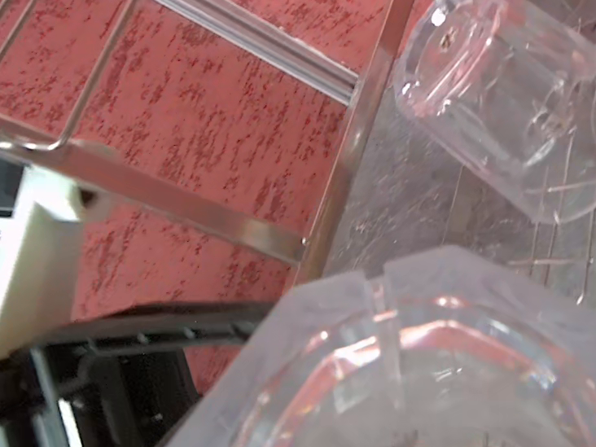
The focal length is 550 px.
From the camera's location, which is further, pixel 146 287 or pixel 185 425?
pixel 146 287

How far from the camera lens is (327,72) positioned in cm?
79.4

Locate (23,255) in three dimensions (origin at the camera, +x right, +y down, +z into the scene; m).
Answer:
(-0.100, 0.008, 0.244)

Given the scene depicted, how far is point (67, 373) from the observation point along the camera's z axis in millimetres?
219

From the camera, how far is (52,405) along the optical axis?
8.49 inches

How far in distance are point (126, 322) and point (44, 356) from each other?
2.5 centimetres

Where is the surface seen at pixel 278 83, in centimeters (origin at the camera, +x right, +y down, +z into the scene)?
(-2.5, -19.0, 79.4)

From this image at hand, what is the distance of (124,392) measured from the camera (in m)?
0.224

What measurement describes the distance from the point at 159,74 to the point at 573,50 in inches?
24.20

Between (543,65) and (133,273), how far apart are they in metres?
0.606

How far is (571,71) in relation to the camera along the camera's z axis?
0.681 ft

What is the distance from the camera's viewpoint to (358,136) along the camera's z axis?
0.853ft

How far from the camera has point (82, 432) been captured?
0.707 feet

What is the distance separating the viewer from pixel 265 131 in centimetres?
78.7

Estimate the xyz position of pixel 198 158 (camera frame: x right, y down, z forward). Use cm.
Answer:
(-12.1, -8.4, 75.6)

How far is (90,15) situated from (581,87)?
65.3 centimetres

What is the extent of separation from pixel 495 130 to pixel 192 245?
57.5 cm

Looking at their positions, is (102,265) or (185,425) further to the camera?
(102,265)

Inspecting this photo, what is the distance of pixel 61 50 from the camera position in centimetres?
70.5

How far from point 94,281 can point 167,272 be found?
7.6 cm
